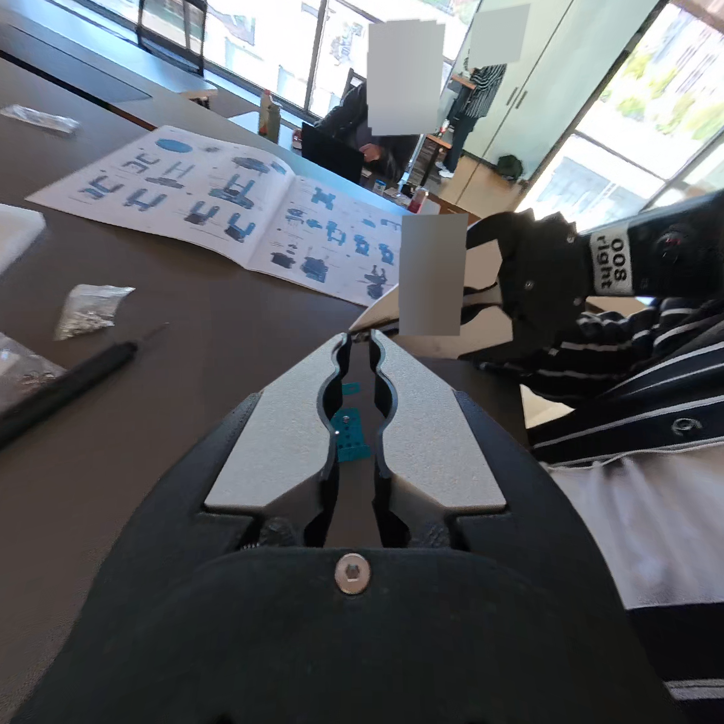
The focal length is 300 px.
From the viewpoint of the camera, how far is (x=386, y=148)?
179.9 centimetres

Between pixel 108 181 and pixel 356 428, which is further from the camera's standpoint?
pixel 108 181

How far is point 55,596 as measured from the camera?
0.482 ft

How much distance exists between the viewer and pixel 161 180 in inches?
14.77

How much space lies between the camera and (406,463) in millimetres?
73

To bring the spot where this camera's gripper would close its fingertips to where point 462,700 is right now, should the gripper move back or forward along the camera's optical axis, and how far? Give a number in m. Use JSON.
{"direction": "back", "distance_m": 0.114}

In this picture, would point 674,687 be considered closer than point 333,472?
No

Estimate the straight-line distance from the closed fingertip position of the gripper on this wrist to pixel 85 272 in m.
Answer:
0.271

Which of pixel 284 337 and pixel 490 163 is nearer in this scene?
pixel 284 337

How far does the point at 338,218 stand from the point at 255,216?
0.139 meters

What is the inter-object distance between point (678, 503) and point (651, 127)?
3.776 meters

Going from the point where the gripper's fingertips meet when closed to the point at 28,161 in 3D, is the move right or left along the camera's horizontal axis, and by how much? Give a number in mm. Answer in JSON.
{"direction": "left", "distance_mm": 353}

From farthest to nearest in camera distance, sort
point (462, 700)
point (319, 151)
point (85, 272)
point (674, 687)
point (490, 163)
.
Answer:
1. point (490, 163)
2. point (319, 151)
3. point (85, 272)
4. point (674, 687)
5. point (462, 700)

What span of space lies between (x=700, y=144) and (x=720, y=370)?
3.844 m

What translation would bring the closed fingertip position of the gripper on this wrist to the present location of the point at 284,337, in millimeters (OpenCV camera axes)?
(-75, -9, 141)

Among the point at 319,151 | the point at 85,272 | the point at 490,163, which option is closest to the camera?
the point at 85,272

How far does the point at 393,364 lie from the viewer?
0.358 feet

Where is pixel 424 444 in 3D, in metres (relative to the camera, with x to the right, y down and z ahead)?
(0.016, 0.021, 0.078)

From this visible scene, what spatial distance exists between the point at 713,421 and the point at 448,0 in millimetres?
3629

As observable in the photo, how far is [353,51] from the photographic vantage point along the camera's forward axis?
8.805 feet

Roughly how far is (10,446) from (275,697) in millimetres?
236

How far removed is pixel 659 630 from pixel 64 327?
41.6 centimetres

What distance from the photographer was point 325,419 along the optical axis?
0.281 feet

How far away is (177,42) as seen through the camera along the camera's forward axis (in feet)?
6.567

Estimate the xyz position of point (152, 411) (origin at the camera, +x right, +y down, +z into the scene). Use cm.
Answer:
(-14.7, 3.4, 21.3)

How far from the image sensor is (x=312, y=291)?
1.150 feet

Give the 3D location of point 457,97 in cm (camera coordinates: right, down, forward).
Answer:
(94.9, -261.9, 300.3)
